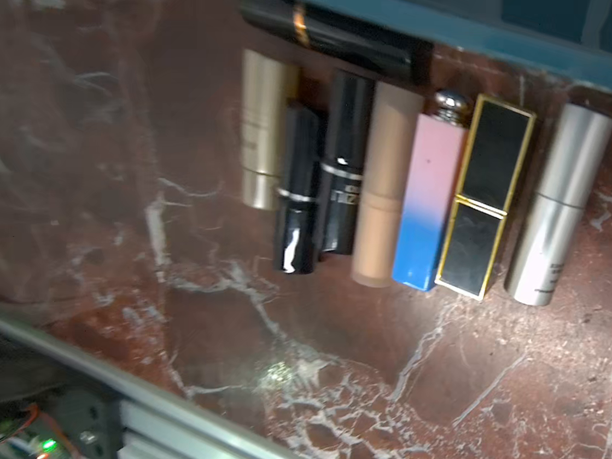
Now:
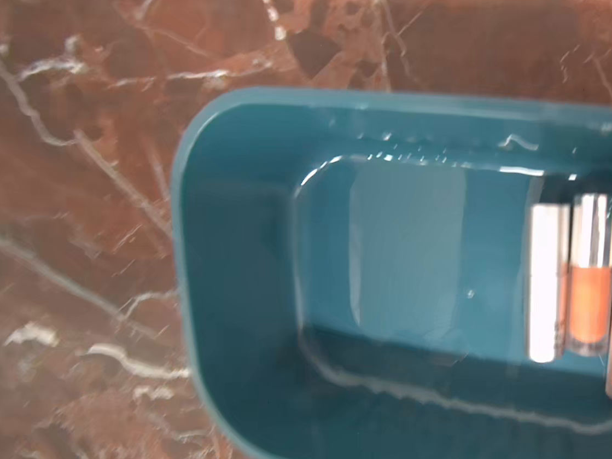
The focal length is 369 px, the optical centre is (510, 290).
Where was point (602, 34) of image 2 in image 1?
out of view
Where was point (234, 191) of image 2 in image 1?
out of view
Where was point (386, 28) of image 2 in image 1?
out of view
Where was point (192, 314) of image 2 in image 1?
out of view
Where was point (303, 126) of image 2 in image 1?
out of view
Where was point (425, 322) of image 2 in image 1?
out of view
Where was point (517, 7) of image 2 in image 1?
out of view
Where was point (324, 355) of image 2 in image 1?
out of view
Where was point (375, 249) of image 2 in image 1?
out of view
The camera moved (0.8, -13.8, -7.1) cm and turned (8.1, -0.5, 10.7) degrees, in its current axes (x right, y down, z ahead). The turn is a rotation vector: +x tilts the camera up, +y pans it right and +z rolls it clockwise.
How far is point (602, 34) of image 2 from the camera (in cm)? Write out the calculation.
In image 1: out of view, so can't triangulate
Estimated depth ≈ 18.0 cm
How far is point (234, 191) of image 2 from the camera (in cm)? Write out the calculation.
In image 1: out of view, so can't triangulate
Estimated depth ≈ 18.7 cm
